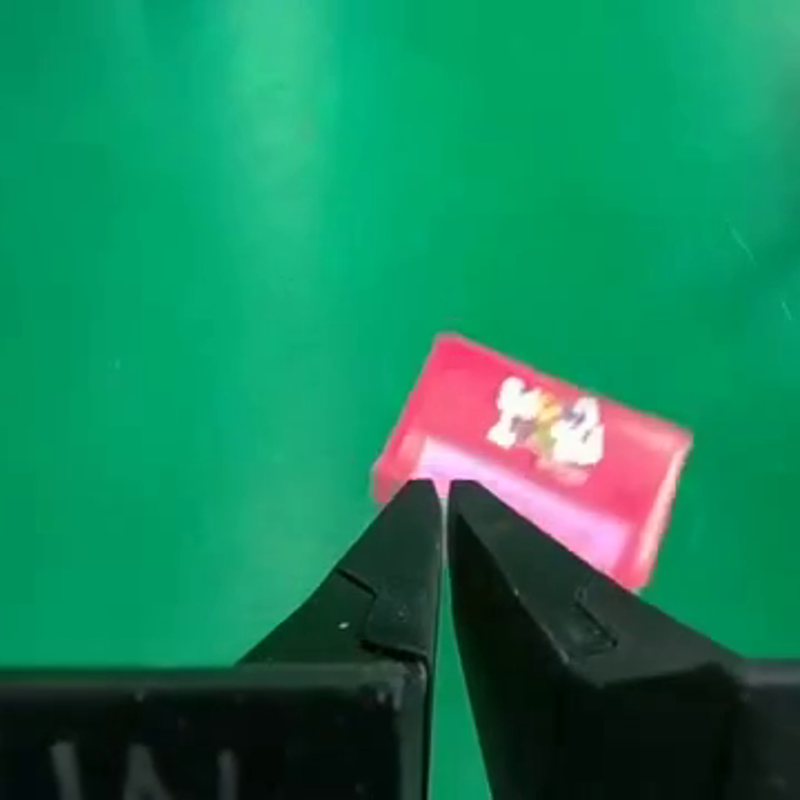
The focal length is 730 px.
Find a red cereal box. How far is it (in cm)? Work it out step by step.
Position in the image: (572, 454)
Edge pixels: (403, 413), (669, 506)
Size in the image = √((669 - 403)² + (506 - 413)²) = 282 px
Actual size ≈ 6.9 cm
Depth = focal length × actual size / size in the image = 730 × 6.9 / 282 = 17.9 cm
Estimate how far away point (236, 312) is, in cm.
32.4
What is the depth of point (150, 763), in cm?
3.6
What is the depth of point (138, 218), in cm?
33.8
